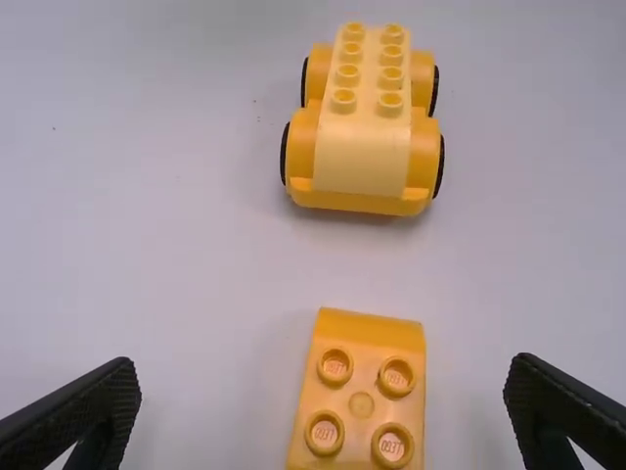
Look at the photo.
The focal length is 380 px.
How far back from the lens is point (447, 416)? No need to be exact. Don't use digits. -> One hundred thirteen millimetres
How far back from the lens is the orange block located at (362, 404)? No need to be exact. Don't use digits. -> Ninety-five millimetres
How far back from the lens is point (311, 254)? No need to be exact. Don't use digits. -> One hundred forty-six millimetres
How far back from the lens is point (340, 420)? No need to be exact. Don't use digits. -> Ninety-one millimetres
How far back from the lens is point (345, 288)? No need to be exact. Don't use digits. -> One hundred thirty-eight millimetres
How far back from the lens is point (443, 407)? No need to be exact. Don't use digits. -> One hundred fifteen millimetres
